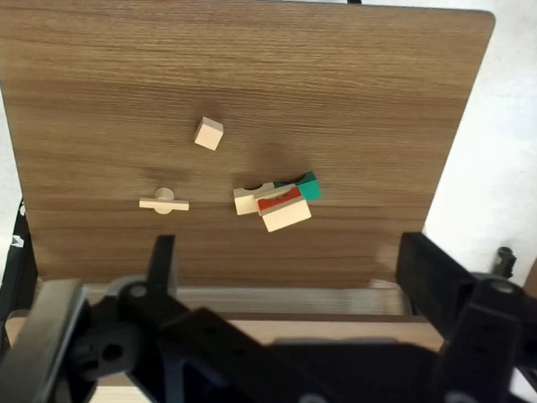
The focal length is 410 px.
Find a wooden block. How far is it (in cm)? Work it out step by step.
Position in the image: (210, 130)
Opposite edges: (203, 146), (214, 121)
Span in the image = sqrt((214 - 203)**2 + (146 - 121)**2) = 27 px
Physical span ~ 3.7 cm
Distance = focal length * physical span / span in the image = 410 * 3.7 / 27 = 56.2 cm
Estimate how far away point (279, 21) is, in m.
0.504
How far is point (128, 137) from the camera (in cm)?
57.2
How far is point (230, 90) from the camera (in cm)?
54.1
